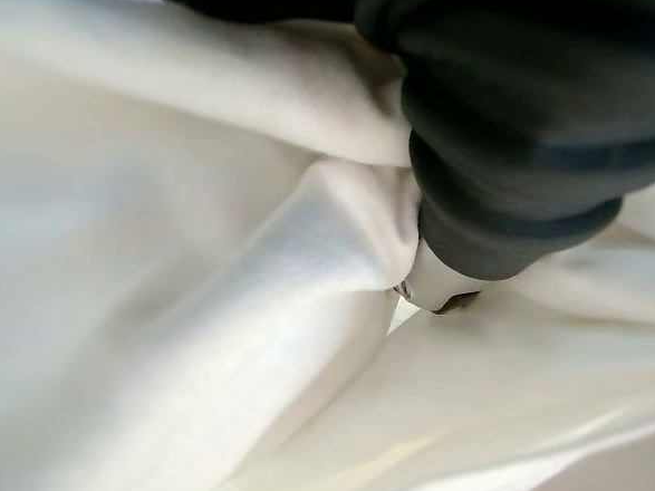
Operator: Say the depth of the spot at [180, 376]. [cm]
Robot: 11.0
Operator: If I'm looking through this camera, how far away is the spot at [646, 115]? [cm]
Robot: 5.3
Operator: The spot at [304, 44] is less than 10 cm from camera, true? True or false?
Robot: True
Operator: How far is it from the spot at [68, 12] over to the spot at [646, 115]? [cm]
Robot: 11.5
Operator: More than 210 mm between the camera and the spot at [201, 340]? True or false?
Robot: False
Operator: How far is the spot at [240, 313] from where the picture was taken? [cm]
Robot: 10.6
